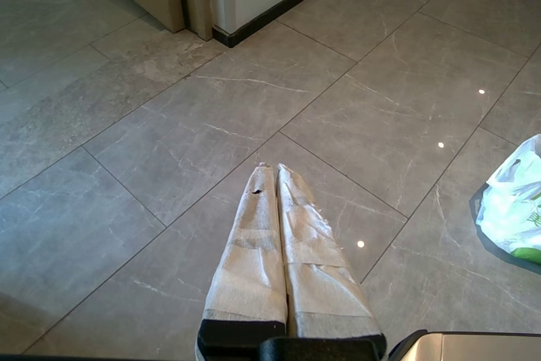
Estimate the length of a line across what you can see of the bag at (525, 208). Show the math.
Actual size ≈ 25.7 cm
Edges: (525, 140), (525, 260)
Size in pixels = 260 - 140 = 120 px
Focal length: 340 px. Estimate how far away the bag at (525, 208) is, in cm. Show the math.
Distance = focal length × actual size / size in pixels = 340 × 25.7 / 120 = 72.8 cm
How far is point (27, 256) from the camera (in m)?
0.78
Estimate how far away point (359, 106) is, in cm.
102.1
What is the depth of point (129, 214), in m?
0.83
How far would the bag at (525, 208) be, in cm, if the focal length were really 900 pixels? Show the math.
Distance = focal length × actual size / size in pixels = 900 × 25.7 / 120 = 192.8 cm
